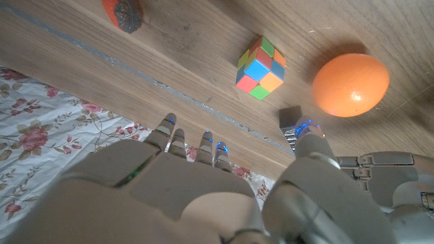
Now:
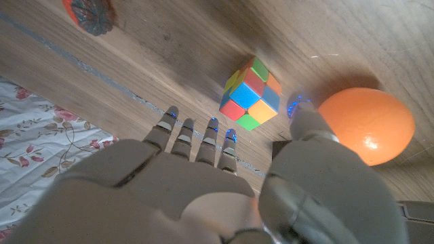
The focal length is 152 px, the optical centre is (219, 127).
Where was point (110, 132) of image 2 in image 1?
[131, 119]
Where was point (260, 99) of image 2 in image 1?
[269, 71]
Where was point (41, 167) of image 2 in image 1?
[81, 153]
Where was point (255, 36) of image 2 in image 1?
[262, 19]
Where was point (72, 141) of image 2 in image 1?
[101, 130]
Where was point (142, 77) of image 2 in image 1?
[164, 64]
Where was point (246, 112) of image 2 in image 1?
[258, 84]
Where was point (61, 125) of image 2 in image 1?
[89, 116]
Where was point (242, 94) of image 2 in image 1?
[254, 69]
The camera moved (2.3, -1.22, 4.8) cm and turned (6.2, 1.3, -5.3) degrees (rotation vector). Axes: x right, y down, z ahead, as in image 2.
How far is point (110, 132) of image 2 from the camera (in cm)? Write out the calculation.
In image 1: (131, 119)
Lens distortion: small
Without the rotation = (131, 119) rotated by (-6.2, -1.3, 5.3) degrees = (127, 127)
Parallax in x = 127 - 110 = 17 px
Pixels from centre = 127 - 219 = -92 px
Depth = (focal length * move right - pixels from centre * move ahead) / parallax = (152 * 2.3 - (-92) * 4.8) / 17 = (349.6 - (-441.6)) / 17 = 791.2 / 17 = 46.5 cm
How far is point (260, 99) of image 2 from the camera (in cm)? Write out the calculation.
In image 1: (269, 71)
Lens distortion: small, but non-square pixels can throw off triangulation
Estimated depth ~ 14.8 cm
